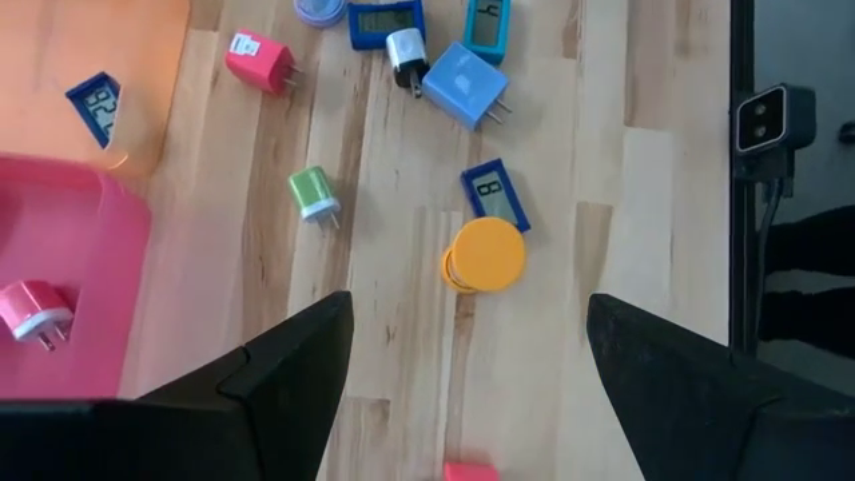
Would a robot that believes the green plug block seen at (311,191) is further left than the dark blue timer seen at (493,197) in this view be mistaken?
no

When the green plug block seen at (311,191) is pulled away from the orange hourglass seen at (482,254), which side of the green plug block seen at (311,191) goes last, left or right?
right

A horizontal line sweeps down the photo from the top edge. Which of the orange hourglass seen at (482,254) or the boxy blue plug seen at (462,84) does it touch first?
the boxy blue plug

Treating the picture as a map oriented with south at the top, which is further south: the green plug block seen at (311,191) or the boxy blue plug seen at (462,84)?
the boxy blue plug

